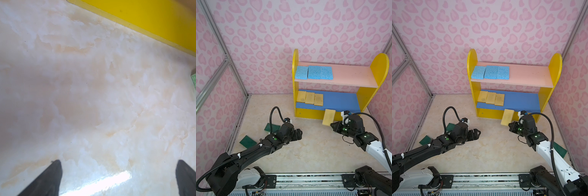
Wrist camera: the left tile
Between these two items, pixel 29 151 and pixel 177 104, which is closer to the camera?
pixel 29 151

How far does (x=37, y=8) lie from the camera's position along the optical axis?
193 millimetres

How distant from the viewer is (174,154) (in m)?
0.242

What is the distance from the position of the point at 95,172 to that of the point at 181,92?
0.784ft

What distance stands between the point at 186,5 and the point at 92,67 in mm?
317

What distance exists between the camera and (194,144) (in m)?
0.265

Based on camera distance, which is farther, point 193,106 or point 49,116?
point 193,106

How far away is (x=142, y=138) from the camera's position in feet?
0.730

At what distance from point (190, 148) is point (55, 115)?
28.1 cm

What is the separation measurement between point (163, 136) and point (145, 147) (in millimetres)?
50

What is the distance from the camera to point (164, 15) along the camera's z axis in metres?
0.267

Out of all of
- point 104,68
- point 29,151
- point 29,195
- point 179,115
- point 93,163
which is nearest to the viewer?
point 29,195

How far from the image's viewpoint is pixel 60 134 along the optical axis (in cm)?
18.2

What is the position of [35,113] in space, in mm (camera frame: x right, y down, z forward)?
(-75, 17, 176)

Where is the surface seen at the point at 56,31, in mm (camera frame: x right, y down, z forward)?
(-59, -91, 197)

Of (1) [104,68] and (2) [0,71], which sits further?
(1) [104,68]

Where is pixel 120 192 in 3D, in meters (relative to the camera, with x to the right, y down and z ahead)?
(0.035, 0.134, 0.198)

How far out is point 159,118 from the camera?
241 mm

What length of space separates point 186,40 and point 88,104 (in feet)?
0.926

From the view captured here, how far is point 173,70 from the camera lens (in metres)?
0.271

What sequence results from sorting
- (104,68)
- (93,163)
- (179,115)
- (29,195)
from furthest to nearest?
(179,115), (104,68), (93,163), (29,195)

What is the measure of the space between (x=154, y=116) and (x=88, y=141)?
13.4cm

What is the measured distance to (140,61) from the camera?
242mm
